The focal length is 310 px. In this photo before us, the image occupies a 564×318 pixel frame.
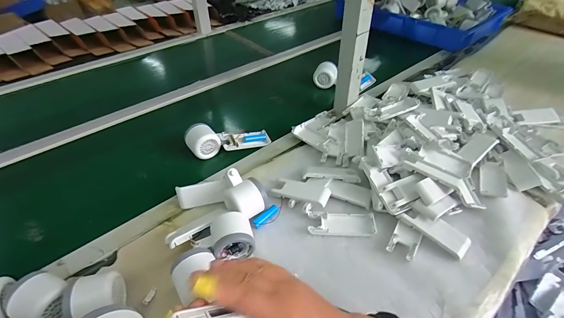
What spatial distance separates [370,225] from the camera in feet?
1.589

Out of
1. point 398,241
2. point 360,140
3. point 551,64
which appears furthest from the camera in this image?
point 551,64

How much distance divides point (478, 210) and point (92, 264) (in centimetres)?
59.7

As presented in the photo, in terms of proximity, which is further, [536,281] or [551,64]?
[551,64]

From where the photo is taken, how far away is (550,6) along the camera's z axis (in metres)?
0.949

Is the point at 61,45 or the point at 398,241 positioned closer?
the point at 398,241

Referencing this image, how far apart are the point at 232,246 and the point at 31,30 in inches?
38.27

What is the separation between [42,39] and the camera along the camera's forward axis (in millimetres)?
899

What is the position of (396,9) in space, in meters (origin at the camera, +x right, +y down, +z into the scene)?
(0.376, -0.490, 1.008)

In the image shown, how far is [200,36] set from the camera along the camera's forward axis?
106.3 cm

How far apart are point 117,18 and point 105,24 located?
0.225ft

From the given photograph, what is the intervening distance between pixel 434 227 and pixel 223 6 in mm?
1109

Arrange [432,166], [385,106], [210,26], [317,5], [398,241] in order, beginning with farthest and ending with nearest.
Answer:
[317,5] > [210,26] > [385,106] > [432,166] > [398,241]

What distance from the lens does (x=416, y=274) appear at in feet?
1.403

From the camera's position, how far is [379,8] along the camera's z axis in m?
1.035

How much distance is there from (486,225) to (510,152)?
0.170 metres

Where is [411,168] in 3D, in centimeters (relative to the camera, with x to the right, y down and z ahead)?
(21.5, 1.6, 50.6)

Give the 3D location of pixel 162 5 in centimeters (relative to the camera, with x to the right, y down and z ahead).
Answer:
(-42.6, -54.5, 109.0)

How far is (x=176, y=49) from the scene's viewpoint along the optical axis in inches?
41.25

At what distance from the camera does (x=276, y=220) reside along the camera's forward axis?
19.72 inches

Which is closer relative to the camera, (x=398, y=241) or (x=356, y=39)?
(x=398, y=241)

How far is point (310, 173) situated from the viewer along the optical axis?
559 millimetres

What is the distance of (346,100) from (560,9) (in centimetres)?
81.3
